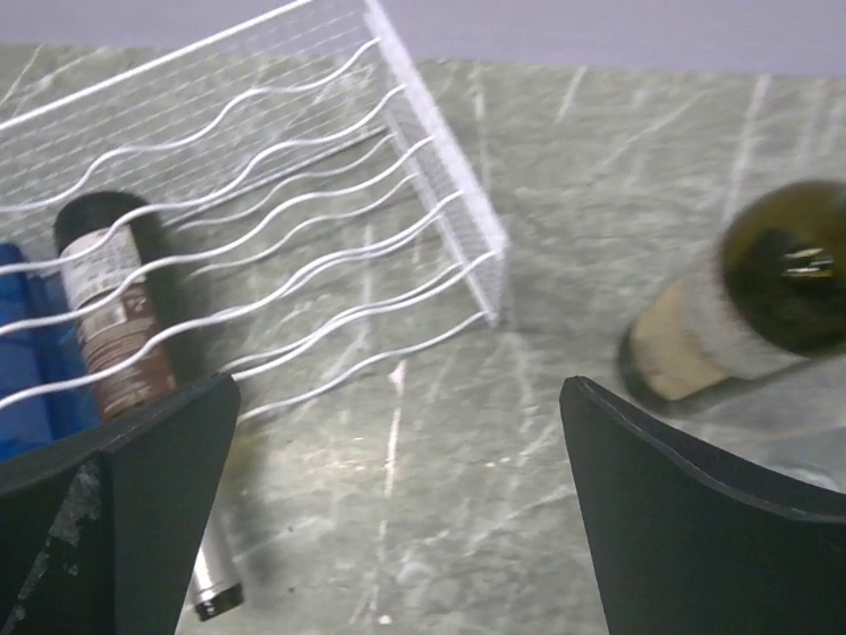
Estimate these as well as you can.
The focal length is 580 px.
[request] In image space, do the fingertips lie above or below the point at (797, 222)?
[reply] Below.
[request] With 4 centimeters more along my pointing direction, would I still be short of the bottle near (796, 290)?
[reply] Yes.
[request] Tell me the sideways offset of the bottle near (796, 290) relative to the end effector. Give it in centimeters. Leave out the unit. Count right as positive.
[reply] +15.2
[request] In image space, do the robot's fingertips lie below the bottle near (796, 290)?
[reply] Yes.
